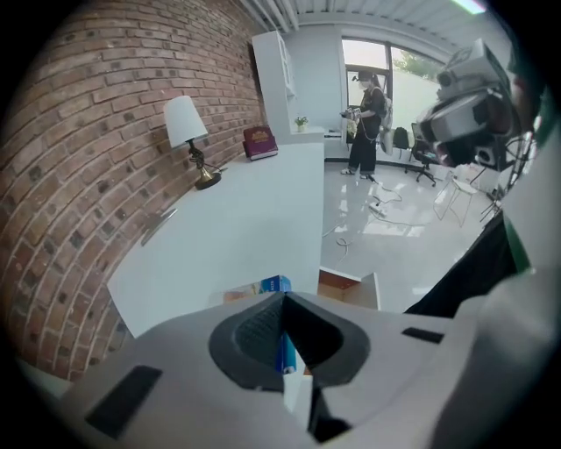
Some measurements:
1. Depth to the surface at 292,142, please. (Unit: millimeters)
1318 mm
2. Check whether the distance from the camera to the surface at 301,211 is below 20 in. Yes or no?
yes
